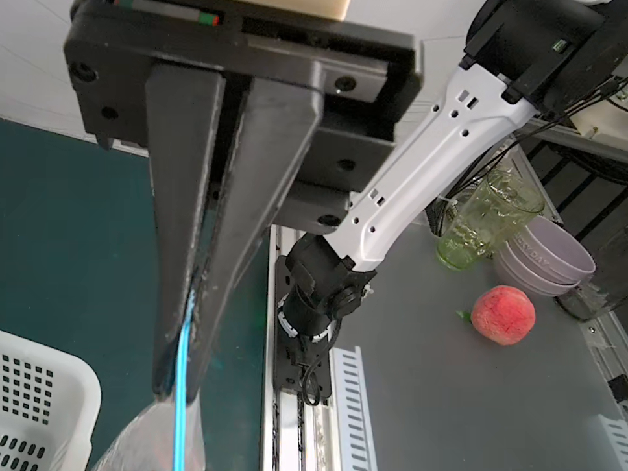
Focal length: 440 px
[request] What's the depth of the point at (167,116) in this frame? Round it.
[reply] 4 in
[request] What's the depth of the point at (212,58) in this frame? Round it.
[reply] 5 in
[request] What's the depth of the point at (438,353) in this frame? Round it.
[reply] 26 in
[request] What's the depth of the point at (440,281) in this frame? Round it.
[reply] 30 in
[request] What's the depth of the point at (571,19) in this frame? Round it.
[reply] 16 in
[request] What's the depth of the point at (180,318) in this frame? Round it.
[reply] 4 in
